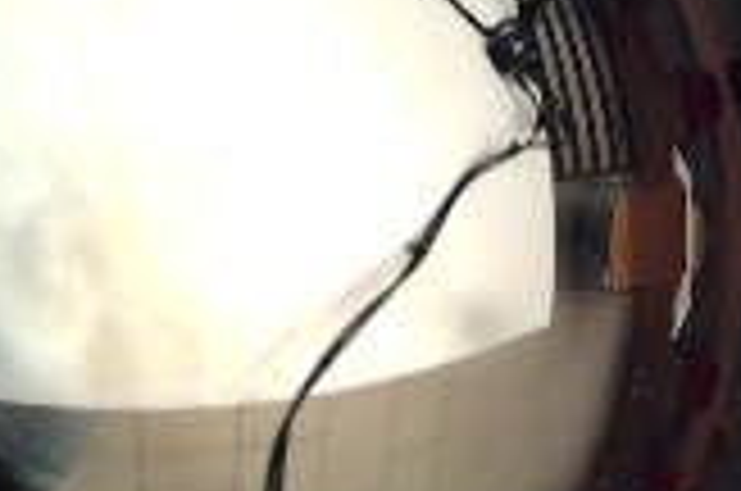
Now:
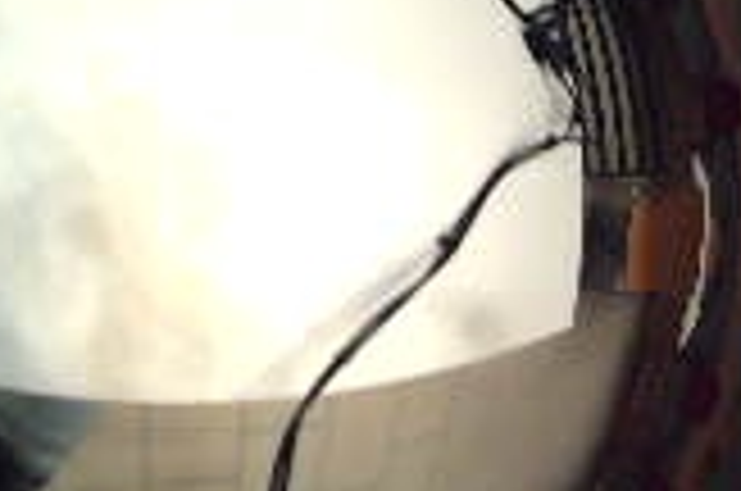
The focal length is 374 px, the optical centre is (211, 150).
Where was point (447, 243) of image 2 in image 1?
[416, 249]
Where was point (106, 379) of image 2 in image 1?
[101, 387]
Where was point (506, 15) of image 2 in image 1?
[468, 31]
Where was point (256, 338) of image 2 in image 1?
[242, 342]
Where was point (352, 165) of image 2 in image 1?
[323, 178]
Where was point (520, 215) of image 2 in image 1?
[488, 220]
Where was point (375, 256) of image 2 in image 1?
[349, 261]
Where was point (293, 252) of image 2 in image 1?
[271, 260]
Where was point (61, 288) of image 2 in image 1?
[56, 301]
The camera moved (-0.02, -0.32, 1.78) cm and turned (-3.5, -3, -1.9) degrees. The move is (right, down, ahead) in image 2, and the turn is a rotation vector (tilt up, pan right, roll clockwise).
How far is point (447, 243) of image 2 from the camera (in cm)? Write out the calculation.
In image 1: (416, 249)
Lens distortion: too large to triangulate
Estimated depth ≈ 22.3 cm
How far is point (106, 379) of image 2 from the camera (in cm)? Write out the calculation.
In image 1: (101, 387)
Lens distortion: too large to triangulate
Estimated depth ≈ 18.2 cm
